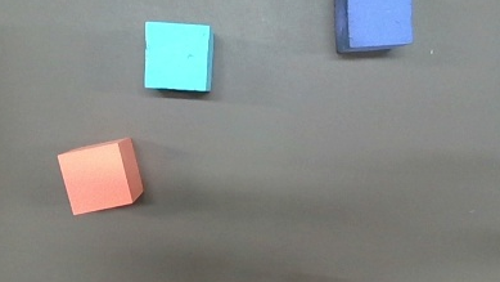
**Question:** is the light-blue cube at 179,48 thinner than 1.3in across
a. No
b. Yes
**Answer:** a. No

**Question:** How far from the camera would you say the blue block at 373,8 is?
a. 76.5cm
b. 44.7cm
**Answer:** b. 44.7cm

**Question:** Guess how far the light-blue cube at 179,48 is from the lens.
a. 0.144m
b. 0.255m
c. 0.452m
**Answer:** c. 0.452m

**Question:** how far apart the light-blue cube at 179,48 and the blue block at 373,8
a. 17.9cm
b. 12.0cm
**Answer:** a. 17.9cm

